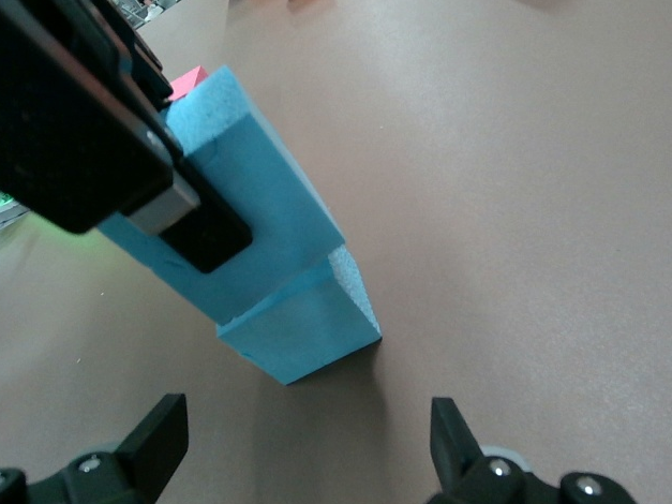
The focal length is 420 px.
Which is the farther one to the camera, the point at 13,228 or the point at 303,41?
the point at 13,228

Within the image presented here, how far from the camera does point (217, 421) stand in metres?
0.23

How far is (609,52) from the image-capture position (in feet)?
0.91

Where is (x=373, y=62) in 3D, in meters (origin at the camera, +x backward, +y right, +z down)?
(-0.416, 0.038, -0.190)

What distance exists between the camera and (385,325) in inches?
8.89

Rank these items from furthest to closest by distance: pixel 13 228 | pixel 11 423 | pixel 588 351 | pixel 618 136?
pixel 13 228 > pixel 11 423 > pixel 618 136 > pixel 588 351

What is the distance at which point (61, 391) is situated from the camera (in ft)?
1.04

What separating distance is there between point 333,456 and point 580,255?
0.503 ft

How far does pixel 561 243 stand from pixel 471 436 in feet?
0.43

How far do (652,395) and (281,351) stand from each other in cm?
15.8

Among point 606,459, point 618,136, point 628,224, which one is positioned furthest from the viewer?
point 618,136

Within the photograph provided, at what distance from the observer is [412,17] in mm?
440

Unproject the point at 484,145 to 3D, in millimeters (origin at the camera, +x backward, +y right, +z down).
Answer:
(-276, 100, -71)

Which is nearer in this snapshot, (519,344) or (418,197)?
(519,344)

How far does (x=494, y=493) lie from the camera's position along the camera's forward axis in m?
0.09

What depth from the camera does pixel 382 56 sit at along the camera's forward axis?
1.371 ft

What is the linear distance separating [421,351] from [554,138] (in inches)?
6.17

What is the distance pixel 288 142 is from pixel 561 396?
311 millimetres

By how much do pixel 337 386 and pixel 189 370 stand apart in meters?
0.11

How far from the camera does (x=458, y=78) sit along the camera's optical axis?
33.6cm

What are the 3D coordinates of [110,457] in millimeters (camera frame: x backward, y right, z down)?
(-110, -60, 55)

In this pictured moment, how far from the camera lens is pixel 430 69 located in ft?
1.19

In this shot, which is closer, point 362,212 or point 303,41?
point 362,212
